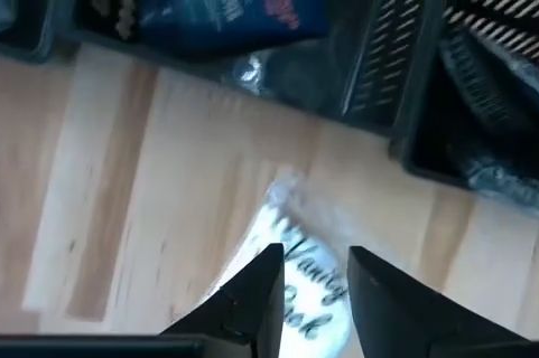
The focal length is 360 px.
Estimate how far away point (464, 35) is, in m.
0.176
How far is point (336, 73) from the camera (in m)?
0.219
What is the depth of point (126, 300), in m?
0.209
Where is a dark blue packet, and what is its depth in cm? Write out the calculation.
Position in the image: (196, 28)
Opposite edges: (138, 29), (328, 29)
Apparent size = 328 - 138 = 190 px
Real size: about 10.5 cm
Depth = focal length * real size / apparent size = 360 * 10.5 / 190 = 19.9 cm
